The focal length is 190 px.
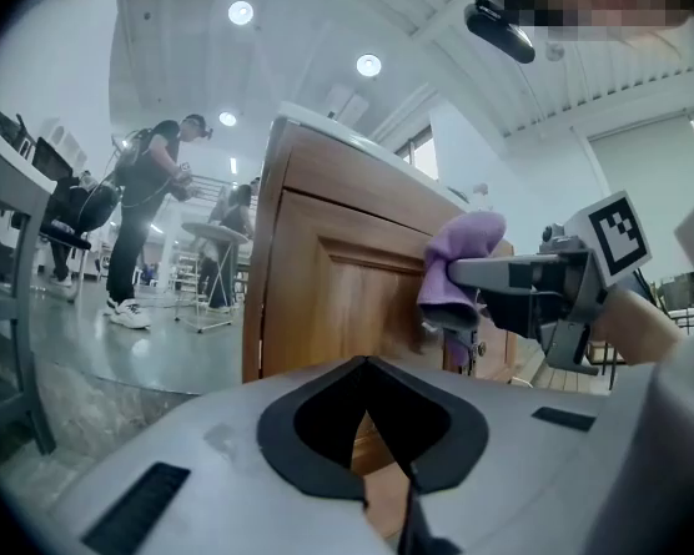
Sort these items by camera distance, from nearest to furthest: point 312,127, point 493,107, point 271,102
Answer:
1. point 312,127
2. point 493,107
3. point 271,102

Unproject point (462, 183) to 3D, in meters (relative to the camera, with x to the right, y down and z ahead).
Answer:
(1.827, -1.481, 2.460)

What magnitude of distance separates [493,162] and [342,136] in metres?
3.15

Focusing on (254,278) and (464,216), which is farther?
(464,216)

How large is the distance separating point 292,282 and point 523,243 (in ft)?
8.67

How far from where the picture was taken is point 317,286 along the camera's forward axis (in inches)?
5.98

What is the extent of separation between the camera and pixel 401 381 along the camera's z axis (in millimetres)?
78

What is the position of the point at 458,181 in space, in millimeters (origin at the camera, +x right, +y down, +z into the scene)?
(1800, -1551, 2516)

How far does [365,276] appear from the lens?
0.591 ft

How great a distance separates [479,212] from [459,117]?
13.436 ft

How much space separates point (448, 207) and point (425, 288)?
0.16m

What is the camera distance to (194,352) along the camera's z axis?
2.182 ft

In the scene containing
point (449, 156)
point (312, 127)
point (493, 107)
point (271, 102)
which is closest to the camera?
point (312, 127)

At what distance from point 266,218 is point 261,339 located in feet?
0.29

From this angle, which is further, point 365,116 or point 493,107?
point 365,116

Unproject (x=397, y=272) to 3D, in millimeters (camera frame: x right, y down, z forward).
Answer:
(55, -5, 199)

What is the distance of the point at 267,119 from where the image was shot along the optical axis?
402.6cm

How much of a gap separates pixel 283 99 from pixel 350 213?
5779mm

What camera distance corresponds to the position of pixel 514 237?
176.5 cm

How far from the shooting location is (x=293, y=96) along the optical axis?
135.93 inches

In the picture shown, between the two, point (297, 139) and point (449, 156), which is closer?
point (297, 139)

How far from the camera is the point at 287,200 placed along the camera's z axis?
14.1 centimetres

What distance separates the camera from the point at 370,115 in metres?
3.88
